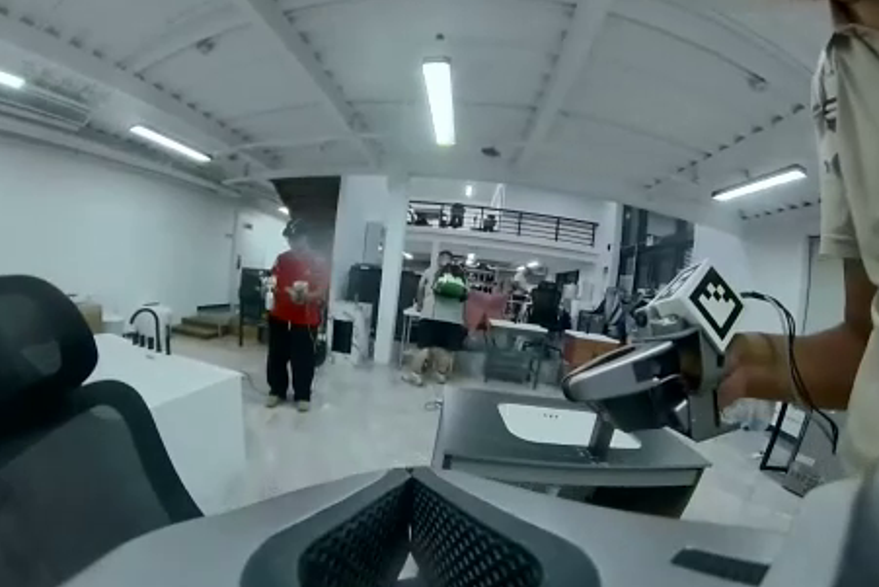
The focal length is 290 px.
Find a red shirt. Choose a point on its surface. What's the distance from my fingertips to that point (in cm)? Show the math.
Where the fingertips would meet: at (425, 460), depth ~ 11.0 cm
Red shirt: at (295, 266), depth ~ 214.2 cm
Ahead = object depth - fingertip depth = 214.2 - 11.0 = 203.2 cm
Right of the fingertips ~ -83.9 cm
Down from the fingertips ~ -50.2 cm
Distance = sqrt(ahead**2 + right**2 + down**2) = sqrt(203.2**2 + (-83.9)**2 + (-50.2)**2) = 225.5 cm
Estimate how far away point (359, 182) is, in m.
4.450
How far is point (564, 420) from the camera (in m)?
0.898
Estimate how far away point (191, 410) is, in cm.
113.1
